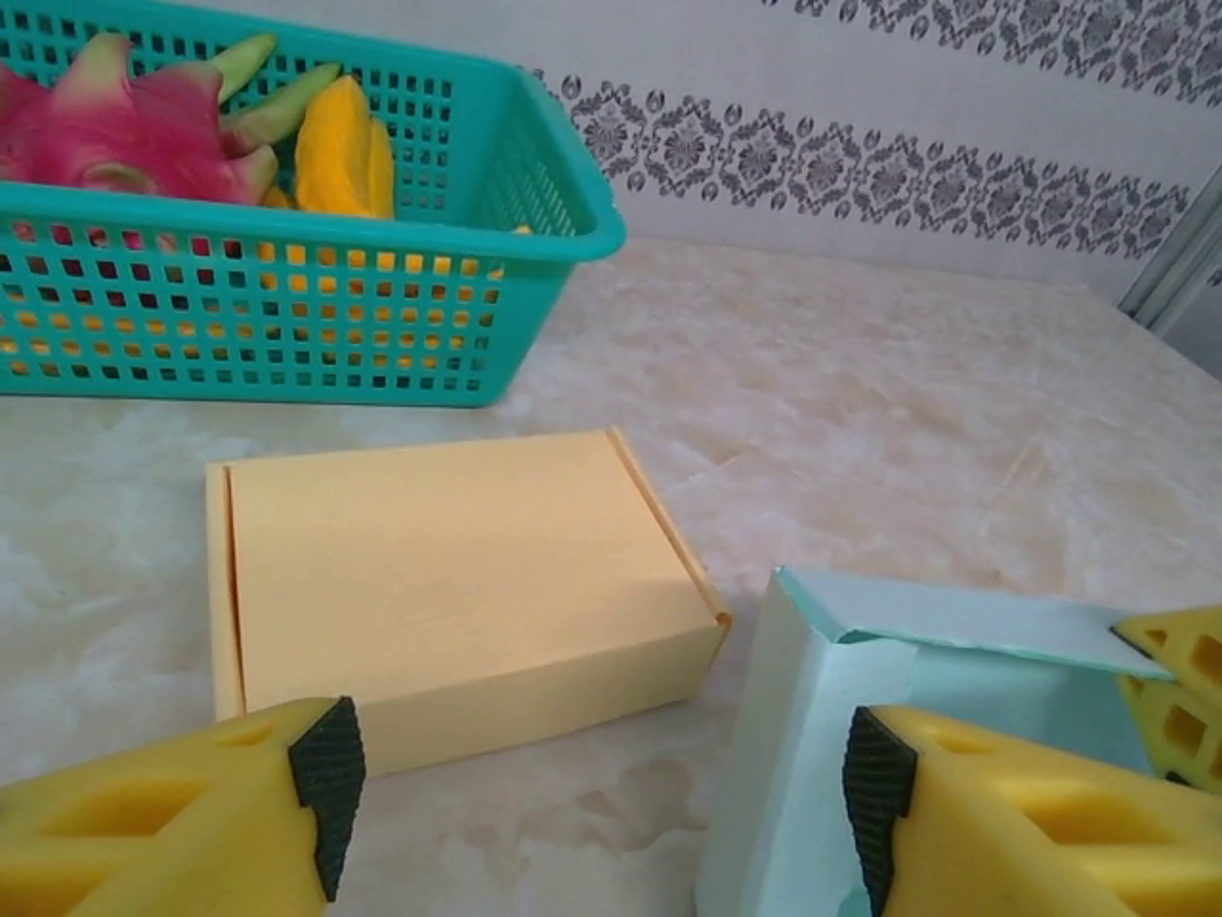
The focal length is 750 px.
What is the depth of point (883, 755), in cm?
8.3
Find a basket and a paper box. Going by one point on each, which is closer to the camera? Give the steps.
Basket: pixel (138, 297), depth: about 27.5 cm
Paper box: pixel (503, 593), depth: about 23.4 cm
Compare the depths: 23.4 < 27.5
Answer: paper box
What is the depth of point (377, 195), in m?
0.411
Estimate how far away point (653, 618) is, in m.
0.239
